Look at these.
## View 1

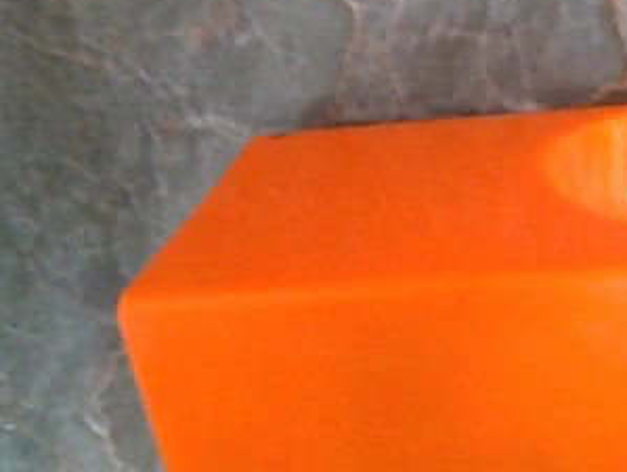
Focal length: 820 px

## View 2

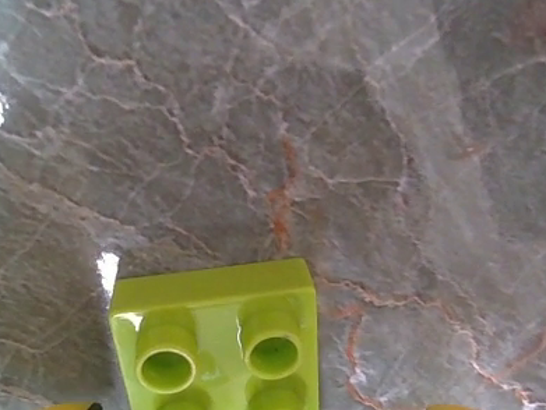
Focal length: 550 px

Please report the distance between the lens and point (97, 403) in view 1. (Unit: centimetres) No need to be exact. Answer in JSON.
{"estimate_cm": 10}
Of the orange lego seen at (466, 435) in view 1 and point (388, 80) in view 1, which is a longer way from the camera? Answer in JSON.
{"estimate": "point (388, 80) in view 1"}
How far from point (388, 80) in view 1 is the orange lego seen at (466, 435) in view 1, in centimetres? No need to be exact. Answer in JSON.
{"estimate_cm": 4}
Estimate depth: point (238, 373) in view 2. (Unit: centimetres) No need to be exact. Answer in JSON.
{"estimate_cm": 9}
